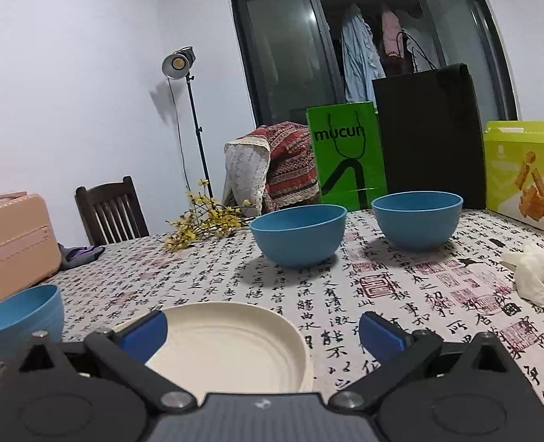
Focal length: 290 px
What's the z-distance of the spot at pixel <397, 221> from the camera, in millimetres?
around 379 mm

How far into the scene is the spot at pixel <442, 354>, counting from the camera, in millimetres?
around 72 mm

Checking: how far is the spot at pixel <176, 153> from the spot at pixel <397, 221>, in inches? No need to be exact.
around 76 in

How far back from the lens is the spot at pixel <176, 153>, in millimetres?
around 2039 mm

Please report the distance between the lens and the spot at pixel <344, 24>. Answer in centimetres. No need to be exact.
around 238 cm

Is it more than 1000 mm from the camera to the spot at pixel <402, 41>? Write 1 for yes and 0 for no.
1

